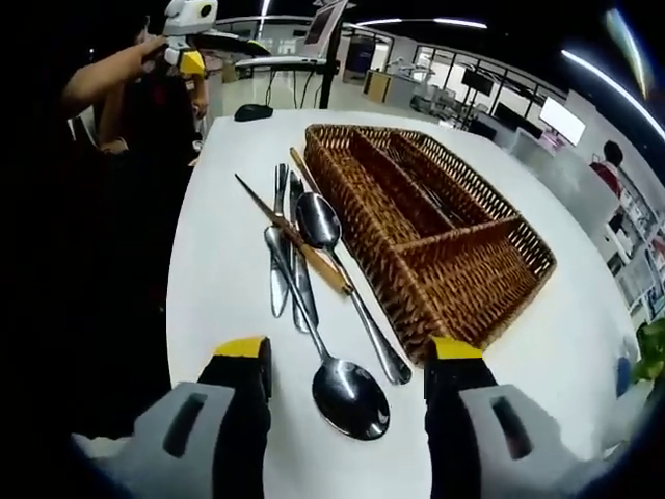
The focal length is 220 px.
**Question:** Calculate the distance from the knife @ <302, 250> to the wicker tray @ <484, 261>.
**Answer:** 8.5 in

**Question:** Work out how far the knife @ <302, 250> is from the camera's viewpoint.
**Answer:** 8.0 in

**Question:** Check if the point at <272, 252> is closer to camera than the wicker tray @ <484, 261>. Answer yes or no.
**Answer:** yes

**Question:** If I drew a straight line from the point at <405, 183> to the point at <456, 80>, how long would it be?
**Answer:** 229.9 in

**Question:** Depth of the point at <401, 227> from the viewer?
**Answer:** 9.6 in

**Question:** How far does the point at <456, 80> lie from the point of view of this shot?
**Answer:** 147.0 in

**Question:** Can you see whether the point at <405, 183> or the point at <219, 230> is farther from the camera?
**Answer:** the point at <405, 183>

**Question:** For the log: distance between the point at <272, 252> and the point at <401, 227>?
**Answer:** 5.6 in

